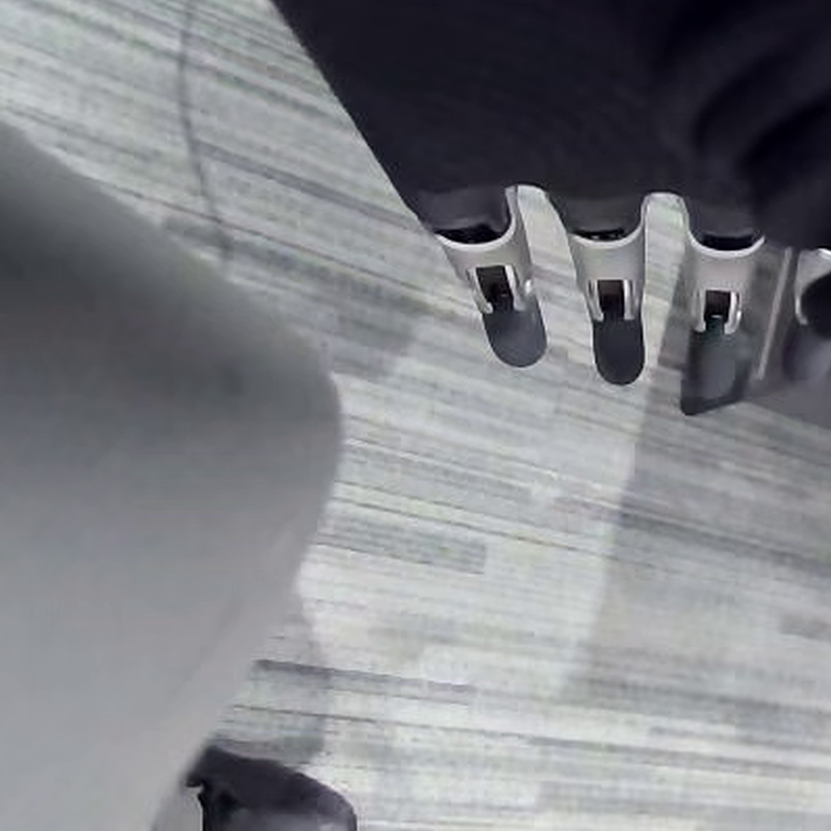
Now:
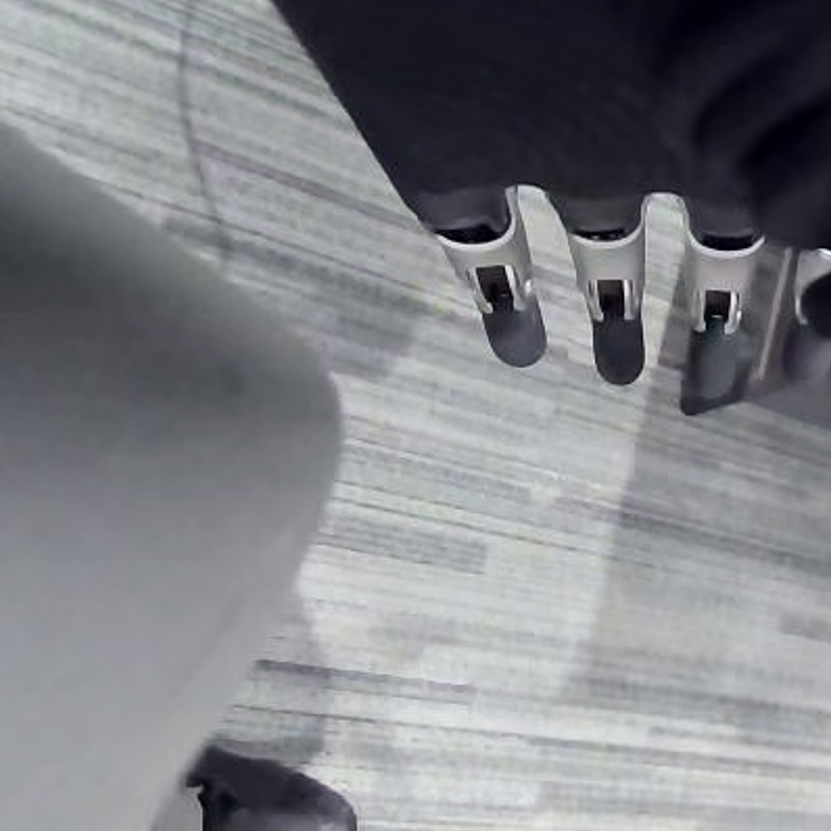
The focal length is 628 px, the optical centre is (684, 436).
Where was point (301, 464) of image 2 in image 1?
on the gripper
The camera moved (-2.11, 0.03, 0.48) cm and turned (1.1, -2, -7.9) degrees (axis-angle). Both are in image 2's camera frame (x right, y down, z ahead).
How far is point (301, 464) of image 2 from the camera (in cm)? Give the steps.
In image 1: it moves with the camera, so can't triangulate
Depth by eye ~ 6.1 cm
